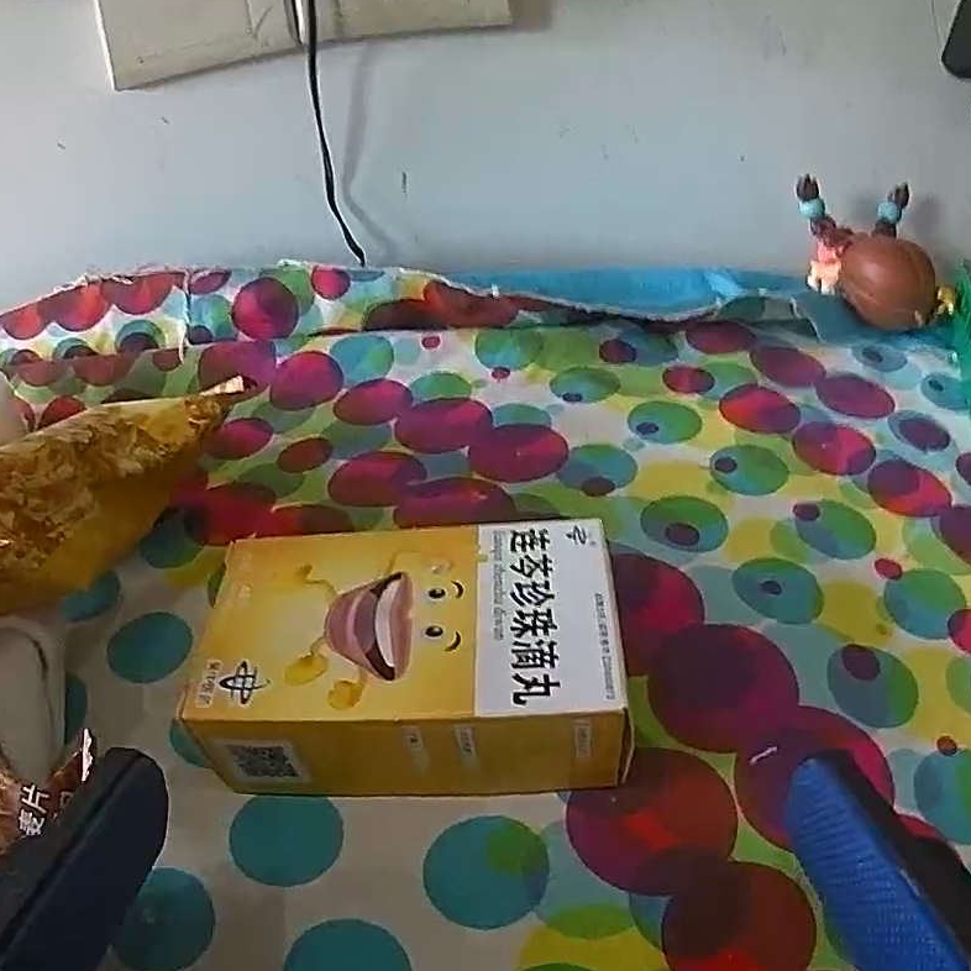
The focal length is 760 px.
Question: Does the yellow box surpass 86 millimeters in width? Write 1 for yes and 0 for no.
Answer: 0

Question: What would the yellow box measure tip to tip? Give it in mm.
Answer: Approximately 85 millimeters.

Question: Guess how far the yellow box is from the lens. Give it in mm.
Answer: Around 143 millimeters.

